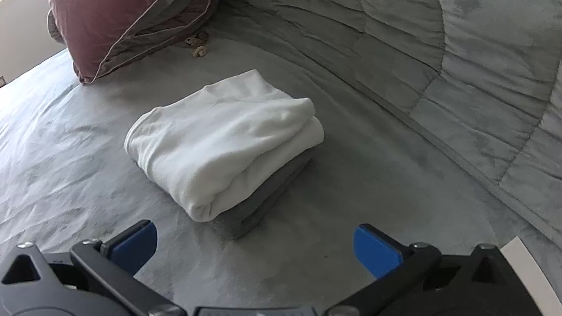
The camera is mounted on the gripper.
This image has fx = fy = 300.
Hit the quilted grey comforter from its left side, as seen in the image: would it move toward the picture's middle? no
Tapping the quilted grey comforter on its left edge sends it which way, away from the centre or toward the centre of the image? away from the centre
